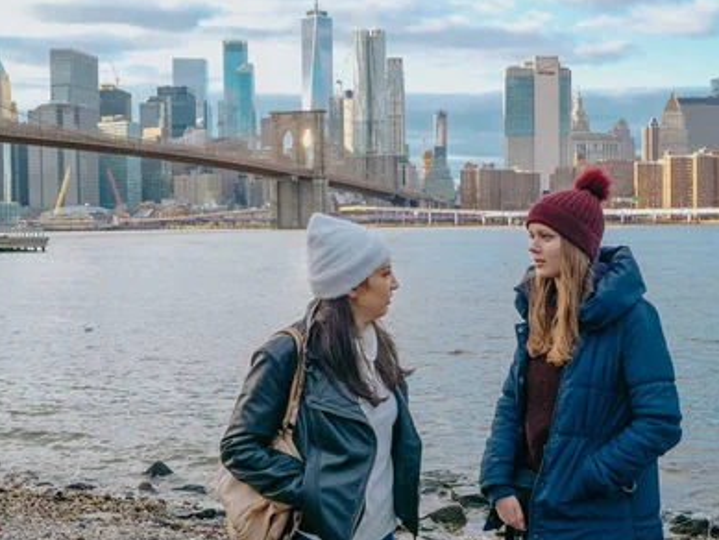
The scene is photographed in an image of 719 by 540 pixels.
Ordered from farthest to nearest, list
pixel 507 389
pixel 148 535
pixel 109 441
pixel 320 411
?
pixel 109 441
pixel 148 535
pixel 507 389
pixel 320 411

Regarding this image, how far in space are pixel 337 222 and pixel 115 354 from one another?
16.4 meters

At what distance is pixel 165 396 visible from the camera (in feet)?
44.1

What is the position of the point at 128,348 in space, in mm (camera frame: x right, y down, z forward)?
(-3880, 1320, 19346)

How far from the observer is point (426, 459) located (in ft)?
30.8

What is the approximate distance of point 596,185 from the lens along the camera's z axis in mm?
2887

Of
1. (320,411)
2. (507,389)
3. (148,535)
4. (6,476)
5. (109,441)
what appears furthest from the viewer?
(109,441)

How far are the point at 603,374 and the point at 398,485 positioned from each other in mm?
543

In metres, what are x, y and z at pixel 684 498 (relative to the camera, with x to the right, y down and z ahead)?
(2.30, 1.61, 8.03)

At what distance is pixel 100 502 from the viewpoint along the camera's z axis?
24.2 ft

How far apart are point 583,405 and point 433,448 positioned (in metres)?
7.39

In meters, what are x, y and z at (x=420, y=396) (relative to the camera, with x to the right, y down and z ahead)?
(0.71, 1.46, 13.22)

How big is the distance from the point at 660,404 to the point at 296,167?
2761 inches

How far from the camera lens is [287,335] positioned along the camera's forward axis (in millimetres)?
2535

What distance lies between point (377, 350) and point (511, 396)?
1.40ft

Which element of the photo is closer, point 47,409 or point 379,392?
point 379,392

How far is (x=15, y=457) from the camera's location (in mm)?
9654

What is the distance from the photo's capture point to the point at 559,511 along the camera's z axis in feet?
8.87

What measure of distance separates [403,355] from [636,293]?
48.6 feet

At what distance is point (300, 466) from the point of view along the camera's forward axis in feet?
8.18

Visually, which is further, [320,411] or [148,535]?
[148,535]

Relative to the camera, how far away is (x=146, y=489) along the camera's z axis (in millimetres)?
8104

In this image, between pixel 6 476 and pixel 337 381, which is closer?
pixel 337 381
